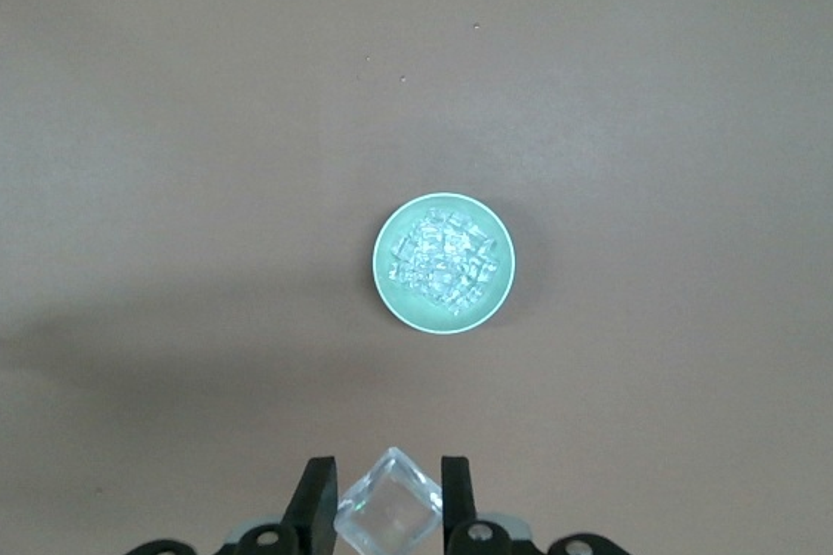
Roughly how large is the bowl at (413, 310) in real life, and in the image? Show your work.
Real size: about 13.5 cm
Edge pixels: (373, 263), (514, 263)
Size in pixels = 514 - 373 = 141 px
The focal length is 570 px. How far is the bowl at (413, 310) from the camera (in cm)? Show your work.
Depth = focal length * real size / size in pixels = 570 * 13.5 / 141 = 54.6 cm
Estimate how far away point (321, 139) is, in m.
0.58
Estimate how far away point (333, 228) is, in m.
0.59
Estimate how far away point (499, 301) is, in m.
0.55
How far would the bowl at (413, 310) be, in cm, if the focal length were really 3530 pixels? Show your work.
Depth = focal length * real size / size in pixels = 3530 * 13.5 / 141 = 338.0 cm
